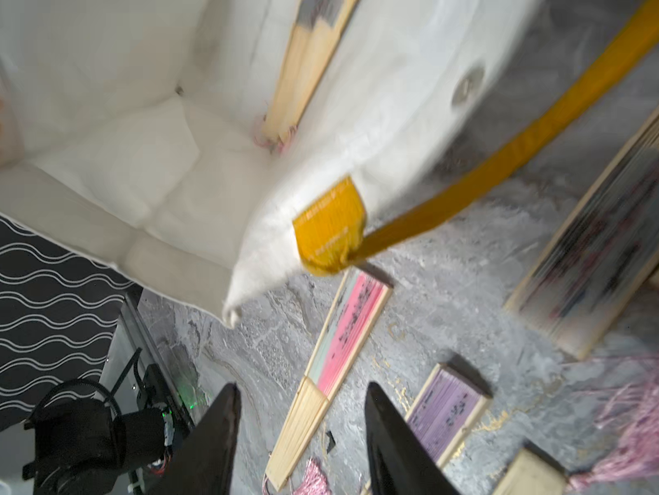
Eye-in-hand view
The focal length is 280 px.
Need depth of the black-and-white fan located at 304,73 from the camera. 22.2 cm
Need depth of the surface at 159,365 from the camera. 42.6 cm
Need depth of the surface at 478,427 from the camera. 18.4 cm
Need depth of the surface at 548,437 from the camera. 16.6 cm
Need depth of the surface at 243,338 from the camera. 32.2 cm
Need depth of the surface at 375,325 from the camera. 23.2 cm
